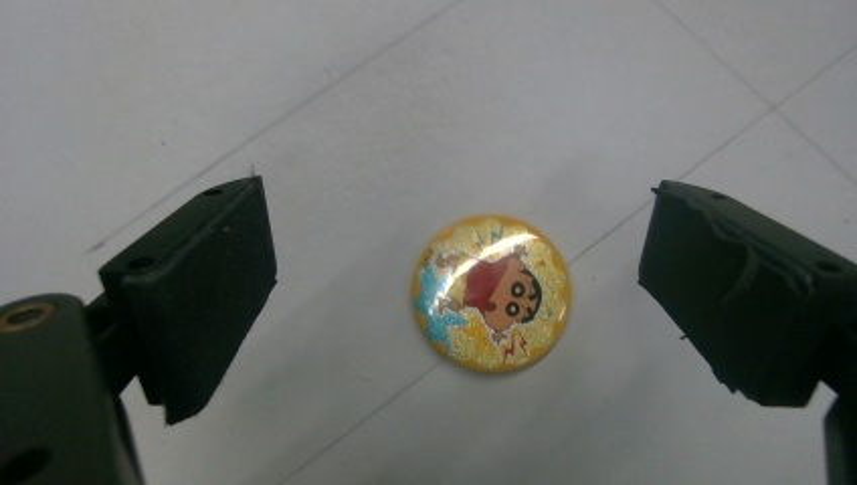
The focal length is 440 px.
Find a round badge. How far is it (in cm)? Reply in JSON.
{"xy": [492, 283], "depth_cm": 12.3}
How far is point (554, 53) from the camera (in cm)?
14.4
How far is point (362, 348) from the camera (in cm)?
12.6
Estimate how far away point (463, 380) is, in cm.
12.3
